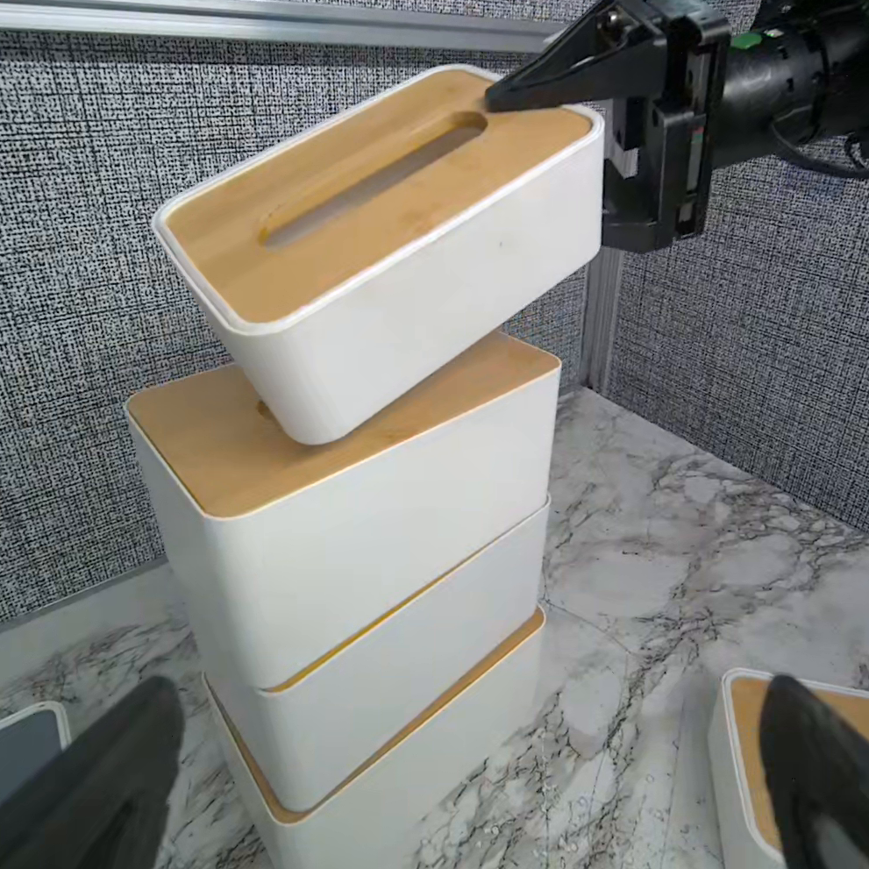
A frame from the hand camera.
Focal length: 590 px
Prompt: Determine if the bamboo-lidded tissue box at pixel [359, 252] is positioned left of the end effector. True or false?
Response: True

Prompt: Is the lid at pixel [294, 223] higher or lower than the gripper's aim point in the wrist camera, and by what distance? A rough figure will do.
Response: Up by 3 centimetres

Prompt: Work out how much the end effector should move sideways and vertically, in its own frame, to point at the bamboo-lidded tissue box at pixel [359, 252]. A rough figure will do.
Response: Left by 3 centimetres, up by 3 centimetres

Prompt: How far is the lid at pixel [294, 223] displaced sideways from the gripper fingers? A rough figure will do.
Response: Left by 7 centimetres

